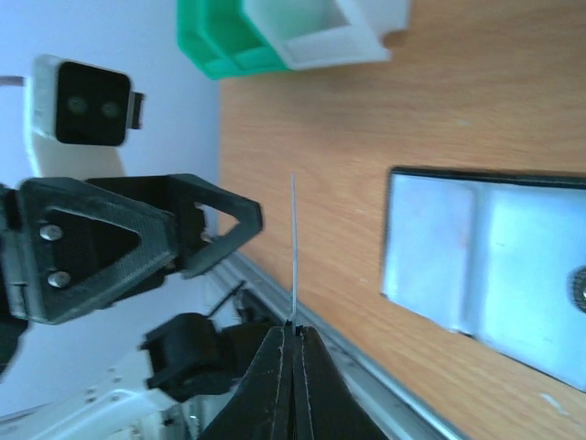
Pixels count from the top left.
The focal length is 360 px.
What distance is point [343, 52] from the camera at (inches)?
approx. 10.2 inches
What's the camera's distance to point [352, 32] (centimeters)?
approx. 23.5 centimeters
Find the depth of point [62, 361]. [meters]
approx. 0.657 meters
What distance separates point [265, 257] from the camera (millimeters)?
approx. 487 millimeters
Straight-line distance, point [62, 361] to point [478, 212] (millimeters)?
approx. 744 millimeters
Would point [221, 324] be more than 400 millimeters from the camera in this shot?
yes
